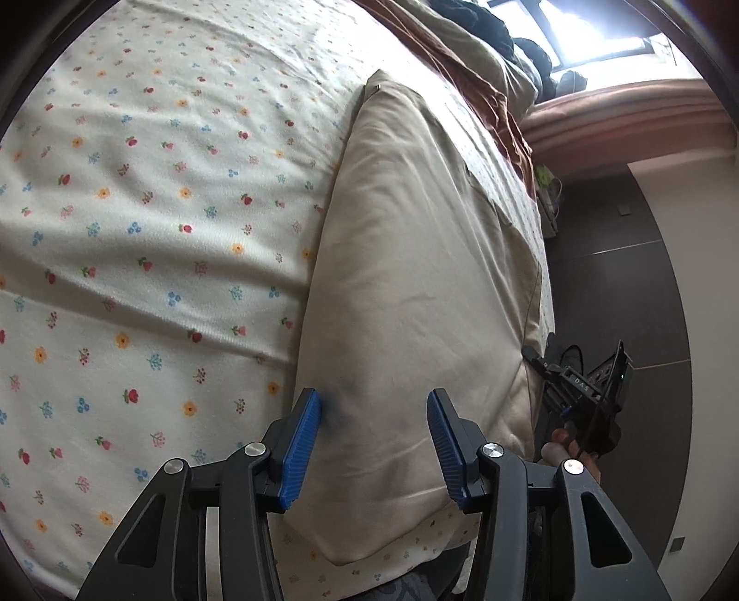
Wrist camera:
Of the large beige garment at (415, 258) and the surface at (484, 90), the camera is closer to the large beige garment at (415, 258).
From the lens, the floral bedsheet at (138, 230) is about 0.092 meters away.
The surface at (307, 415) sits 0.097 meters from the camera.
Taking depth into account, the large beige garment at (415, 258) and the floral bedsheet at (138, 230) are 0.154 meters apart.
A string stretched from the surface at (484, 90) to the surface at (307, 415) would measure 0.918 meters.
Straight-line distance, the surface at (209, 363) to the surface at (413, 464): 0.116 meters.
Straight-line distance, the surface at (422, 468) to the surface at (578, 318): 1.564 meters.
